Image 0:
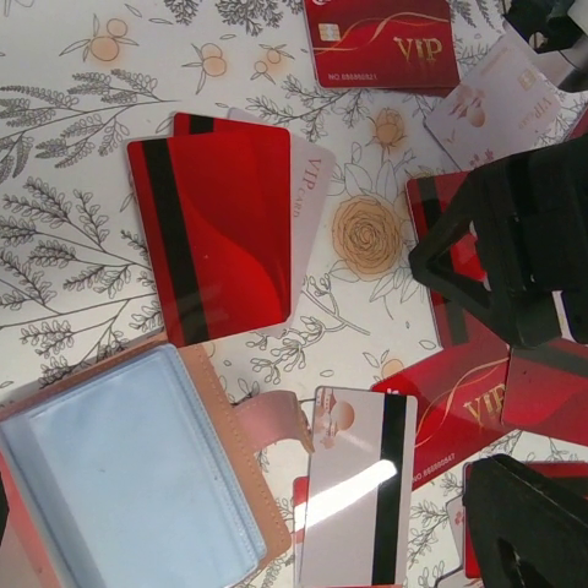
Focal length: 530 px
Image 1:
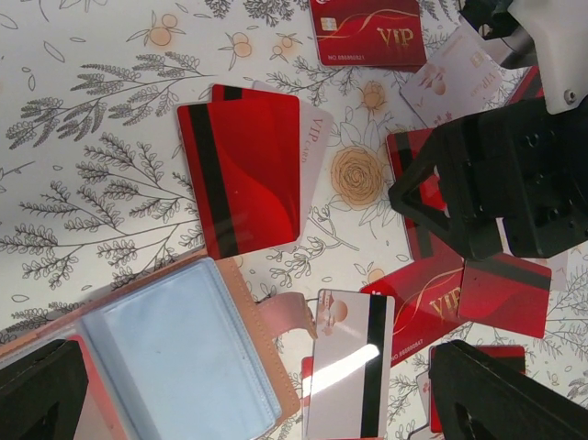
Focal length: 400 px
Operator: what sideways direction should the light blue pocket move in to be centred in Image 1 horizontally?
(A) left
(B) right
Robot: (B) right
